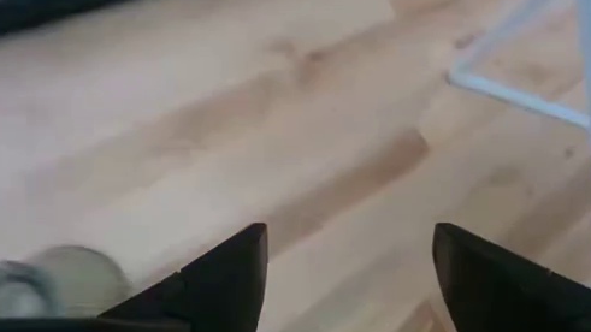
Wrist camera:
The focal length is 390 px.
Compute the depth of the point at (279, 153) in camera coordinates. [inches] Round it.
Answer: 12
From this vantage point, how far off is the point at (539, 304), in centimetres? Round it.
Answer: 6
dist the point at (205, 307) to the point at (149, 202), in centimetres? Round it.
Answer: 22
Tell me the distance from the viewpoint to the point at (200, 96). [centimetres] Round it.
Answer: 30
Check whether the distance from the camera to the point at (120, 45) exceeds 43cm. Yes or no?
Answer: no
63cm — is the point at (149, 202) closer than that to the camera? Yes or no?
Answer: yes
